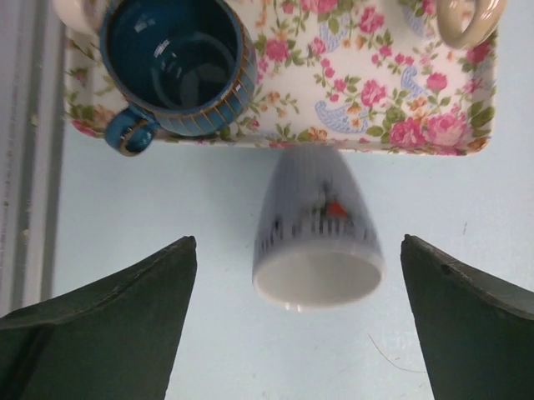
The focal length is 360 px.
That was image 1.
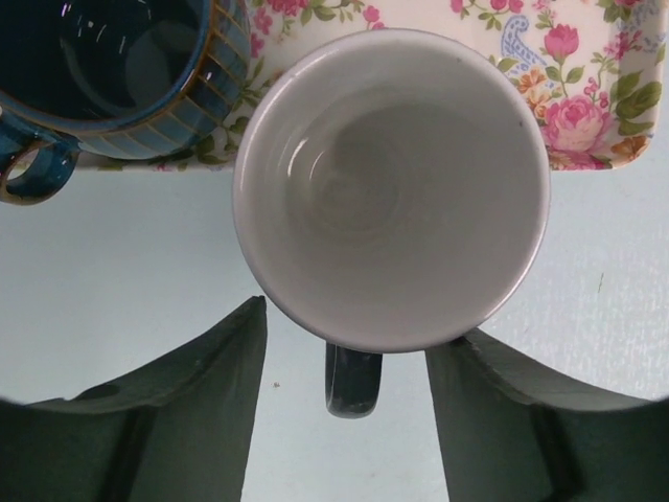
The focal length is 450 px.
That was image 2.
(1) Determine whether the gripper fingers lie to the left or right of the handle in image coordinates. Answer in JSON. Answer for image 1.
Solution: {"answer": "right"}
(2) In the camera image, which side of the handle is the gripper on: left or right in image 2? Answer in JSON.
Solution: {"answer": "right"}
